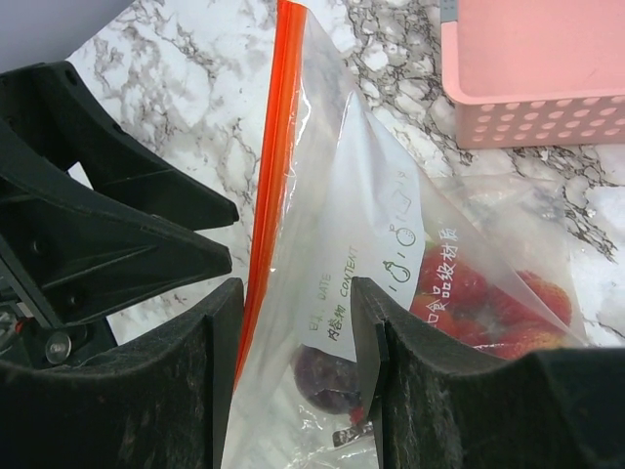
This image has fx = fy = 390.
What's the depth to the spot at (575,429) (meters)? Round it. 0.03 m
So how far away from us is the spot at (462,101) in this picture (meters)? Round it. 0.24 m
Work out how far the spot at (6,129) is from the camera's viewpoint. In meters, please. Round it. 0.14 m
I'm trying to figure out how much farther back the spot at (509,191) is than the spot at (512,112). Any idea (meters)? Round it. 0.05 m
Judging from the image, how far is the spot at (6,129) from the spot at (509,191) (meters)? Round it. 0.31 m
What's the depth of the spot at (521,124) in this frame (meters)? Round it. 0.27 m
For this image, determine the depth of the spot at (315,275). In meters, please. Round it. 0.18 m
